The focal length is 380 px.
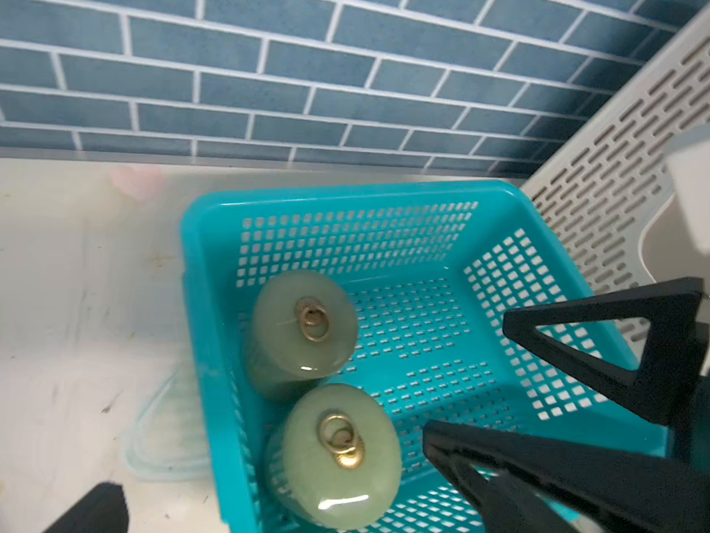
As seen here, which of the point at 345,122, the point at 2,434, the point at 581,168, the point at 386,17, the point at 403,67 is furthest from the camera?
the point at 581,168

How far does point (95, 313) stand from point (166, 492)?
5.96 inches

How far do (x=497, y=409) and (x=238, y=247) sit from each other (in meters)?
0.306

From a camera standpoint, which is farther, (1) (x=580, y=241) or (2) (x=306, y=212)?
(1) (x=580, y=241)

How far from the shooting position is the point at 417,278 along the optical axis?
1.507 ft

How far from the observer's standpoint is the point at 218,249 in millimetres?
300

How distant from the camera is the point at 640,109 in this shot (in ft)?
1.529

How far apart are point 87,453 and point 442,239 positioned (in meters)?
0.379

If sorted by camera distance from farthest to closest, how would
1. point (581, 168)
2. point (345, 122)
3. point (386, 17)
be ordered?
point (581, 168) → point (345, 122) → point (386, 17)

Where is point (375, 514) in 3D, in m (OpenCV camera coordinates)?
(0.010, 0.140, 0.232)

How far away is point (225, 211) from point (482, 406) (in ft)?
1.032

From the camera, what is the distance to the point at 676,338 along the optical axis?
0.171 m

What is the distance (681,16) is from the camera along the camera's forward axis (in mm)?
492

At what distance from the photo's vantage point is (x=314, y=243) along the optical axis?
0.355m

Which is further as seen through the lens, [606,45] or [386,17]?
[606,45]

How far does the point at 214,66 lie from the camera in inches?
14.46

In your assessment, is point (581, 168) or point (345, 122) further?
point (581, 168)

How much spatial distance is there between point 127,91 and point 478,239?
408 mm

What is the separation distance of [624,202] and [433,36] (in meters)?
0.284

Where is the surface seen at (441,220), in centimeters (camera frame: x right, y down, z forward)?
(8.6, -4.4, 41.2)

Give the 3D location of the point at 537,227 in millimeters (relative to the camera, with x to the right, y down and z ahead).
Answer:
(181, -36, 413)

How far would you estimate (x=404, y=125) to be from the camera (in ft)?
1.673

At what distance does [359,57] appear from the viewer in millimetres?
408
